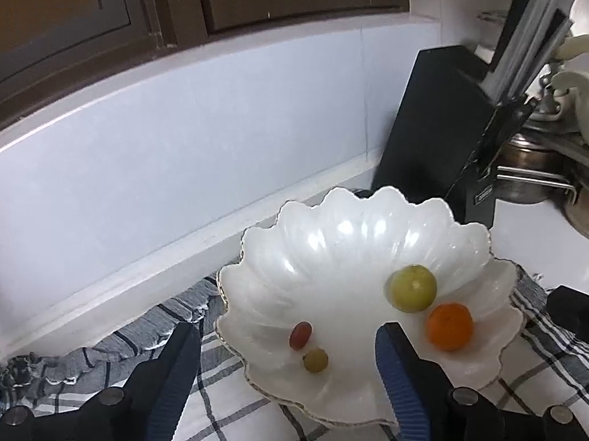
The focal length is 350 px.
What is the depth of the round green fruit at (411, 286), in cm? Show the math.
True span ≈ 4.8 cm
Edges: (411, 264), (411, 313)
Span in the image = 313 - 264 = 49 px
Distance from the camera = focal length × true span / span in the image = 350 × 4.8 / 49 = 34.3 cm
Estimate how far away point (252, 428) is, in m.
0.277
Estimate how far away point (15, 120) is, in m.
0.267
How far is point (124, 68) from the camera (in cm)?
31.8
